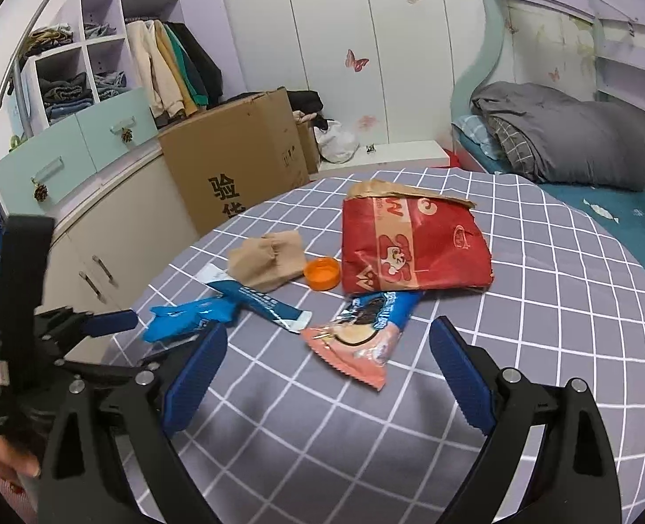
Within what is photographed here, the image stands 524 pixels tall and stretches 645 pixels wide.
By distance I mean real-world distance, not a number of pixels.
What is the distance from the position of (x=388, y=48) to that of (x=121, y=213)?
1397 mm

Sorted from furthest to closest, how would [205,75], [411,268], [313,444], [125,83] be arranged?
[205,75]
[125,83]
[411,268]
[313,444]

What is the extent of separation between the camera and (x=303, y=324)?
0.197 m

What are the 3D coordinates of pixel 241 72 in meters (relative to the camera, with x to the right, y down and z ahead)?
(-0.455, -1.031, 1.181)

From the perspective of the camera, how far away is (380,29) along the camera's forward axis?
96.6cm

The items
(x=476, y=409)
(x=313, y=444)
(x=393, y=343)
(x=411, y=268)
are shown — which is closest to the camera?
(x=476, y=409)

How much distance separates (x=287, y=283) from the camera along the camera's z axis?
0.235 metres

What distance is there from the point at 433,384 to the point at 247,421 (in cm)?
11.6

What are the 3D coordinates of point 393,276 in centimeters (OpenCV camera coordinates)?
(4.9, 1.0, 18.3)

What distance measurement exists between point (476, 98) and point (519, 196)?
3.916 ft

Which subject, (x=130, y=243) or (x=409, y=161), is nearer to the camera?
(x=130, y=243)

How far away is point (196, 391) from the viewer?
0.262 ft

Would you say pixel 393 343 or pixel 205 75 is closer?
pixel 393 343

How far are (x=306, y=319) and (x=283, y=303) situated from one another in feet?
0.073

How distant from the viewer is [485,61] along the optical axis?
0.938 meters

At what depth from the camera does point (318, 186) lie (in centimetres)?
37.0

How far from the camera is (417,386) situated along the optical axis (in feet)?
0.468

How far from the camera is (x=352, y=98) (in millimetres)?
1258

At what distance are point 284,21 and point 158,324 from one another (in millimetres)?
1509

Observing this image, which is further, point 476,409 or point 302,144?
point 302,144

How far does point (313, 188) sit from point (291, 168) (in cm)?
64.2

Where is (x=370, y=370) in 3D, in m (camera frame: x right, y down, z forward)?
(0.027, 0.062, 0.144)

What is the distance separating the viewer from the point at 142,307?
25.1 cm
